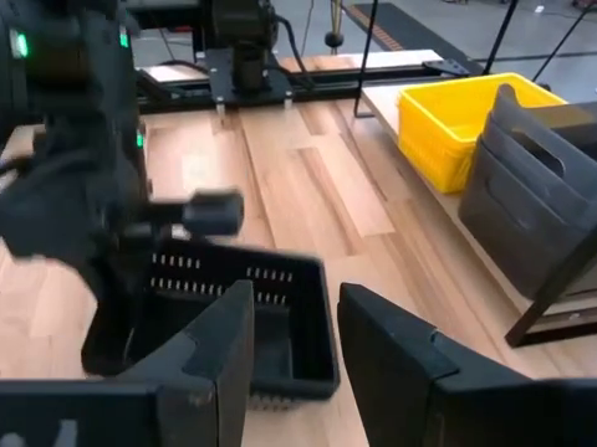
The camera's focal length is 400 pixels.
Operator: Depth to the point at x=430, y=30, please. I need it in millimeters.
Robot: About 3268 mm from the camera.
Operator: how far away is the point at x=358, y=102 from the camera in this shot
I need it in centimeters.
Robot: I'd say 64.1 cm.
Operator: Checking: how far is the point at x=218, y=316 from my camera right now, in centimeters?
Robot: Depth: 7.9 cm.
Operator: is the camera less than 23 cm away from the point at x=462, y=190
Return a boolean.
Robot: false
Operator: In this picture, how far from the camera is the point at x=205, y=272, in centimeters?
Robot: The depth is 33.4 cm.
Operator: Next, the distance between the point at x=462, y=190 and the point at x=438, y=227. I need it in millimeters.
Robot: They're about 59 mm apart.
